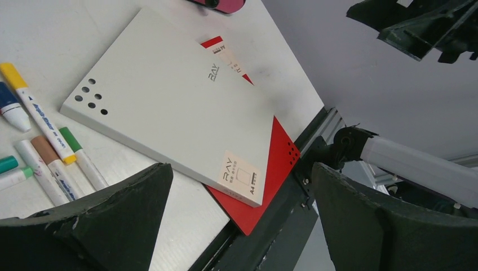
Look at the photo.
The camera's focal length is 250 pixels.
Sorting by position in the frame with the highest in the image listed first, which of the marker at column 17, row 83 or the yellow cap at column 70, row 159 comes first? the marker
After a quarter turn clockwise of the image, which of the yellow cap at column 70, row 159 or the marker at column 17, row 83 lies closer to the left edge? the yellow cap
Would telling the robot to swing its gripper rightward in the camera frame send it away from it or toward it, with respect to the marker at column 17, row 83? away from it
